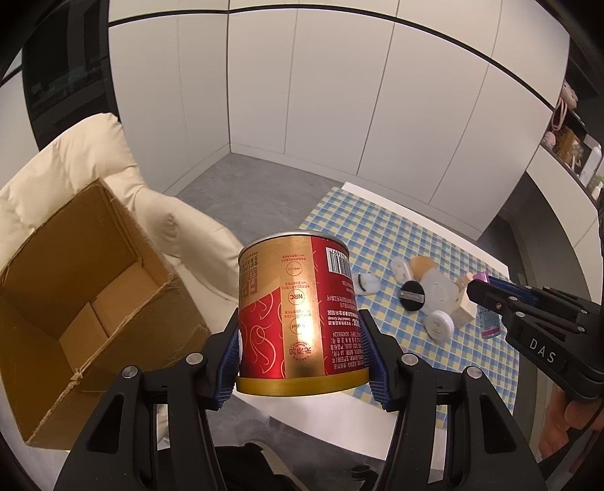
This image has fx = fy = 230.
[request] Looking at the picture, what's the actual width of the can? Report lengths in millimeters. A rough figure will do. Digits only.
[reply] 49
